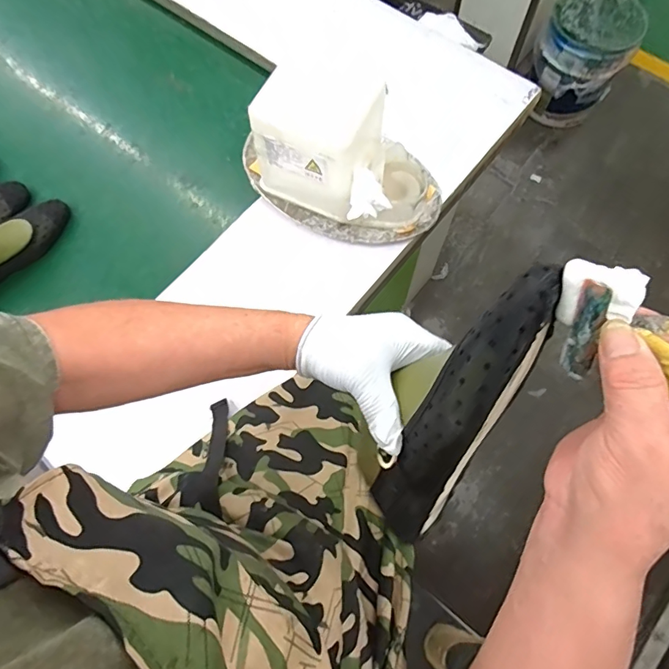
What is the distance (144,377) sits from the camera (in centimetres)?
38.1

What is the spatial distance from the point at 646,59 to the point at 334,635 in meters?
2.443

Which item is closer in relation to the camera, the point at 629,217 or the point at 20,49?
the point at 20,49

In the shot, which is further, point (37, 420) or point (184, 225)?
point (184, 225)

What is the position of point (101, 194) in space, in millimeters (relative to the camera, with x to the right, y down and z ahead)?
(-421, -253, 846)

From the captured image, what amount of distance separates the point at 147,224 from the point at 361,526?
615mm

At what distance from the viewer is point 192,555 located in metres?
0.266

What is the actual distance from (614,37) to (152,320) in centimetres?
178.6

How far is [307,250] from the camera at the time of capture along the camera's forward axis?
73.9 centimetres

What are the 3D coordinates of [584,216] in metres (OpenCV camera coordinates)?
(0.891, -0.420, 1.665)

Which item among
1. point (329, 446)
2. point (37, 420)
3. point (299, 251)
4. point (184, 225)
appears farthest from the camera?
point (184, 225)

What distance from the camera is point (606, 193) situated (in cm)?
168.1

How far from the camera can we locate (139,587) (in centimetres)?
23.2

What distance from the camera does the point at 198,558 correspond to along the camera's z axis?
0.266 metres

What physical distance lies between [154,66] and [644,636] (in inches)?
68.46

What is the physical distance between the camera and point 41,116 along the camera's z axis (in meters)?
0.935

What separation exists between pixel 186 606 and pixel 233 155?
807 mm

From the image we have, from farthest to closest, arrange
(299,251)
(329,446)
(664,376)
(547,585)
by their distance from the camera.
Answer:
1. (299,251)
2. (329,446)
3. (547,585)
4. (664,376)

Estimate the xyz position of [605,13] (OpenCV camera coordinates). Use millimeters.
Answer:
(873, -1033, 1503)

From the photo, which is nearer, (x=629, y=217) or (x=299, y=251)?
(x=299, y=251)

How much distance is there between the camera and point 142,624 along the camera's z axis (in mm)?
214

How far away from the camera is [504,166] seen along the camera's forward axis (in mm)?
1707

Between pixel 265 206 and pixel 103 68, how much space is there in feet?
1.901
